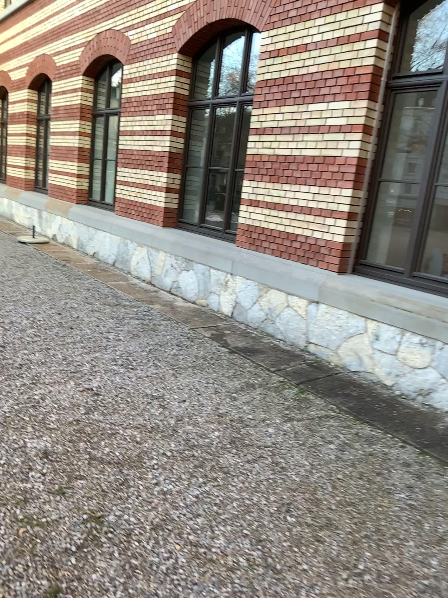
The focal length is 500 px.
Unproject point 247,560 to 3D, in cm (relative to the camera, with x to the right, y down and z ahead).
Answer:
(10, 115, 213)

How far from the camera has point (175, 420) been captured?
3271 mm

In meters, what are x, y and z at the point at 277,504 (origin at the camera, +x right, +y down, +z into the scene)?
(0.28, 1.08, 2.52)

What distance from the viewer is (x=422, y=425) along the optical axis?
353cm

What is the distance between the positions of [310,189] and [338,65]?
114 centimetres

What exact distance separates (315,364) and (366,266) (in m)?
1.09

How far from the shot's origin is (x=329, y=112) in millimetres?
4672

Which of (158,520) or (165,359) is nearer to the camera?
(158,520)

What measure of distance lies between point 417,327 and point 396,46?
8.08 ft

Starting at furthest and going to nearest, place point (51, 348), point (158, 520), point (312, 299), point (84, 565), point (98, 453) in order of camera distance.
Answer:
point (312, 299) → point (51, 348) → point (98, 453) → point (158, 520) → point (84, 565)

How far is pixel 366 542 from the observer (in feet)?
7.64

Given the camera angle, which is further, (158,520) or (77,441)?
(77,441)

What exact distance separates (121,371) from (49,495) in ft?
5.27

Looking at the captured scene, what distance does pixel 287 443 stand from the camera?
3.14 meters

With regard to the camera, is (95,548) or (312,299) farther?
(312,299)

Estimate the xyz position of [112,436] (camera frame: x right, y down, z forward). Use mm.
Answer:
(-666, 864, 2969)

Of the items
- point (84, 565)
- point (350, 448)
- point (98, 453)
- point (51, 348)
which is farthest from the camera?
point (51, 348)

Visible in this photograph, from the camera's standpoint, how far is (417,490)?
2.76 m

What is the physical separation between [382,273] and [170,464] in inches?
109

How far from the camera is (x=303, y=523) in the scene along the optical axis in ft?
7.89

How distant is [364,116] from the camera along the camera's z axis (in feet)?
14.6

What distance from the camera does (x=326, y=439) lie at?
10.6 feet

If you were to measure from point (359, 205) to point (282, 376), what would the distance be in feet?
5.67
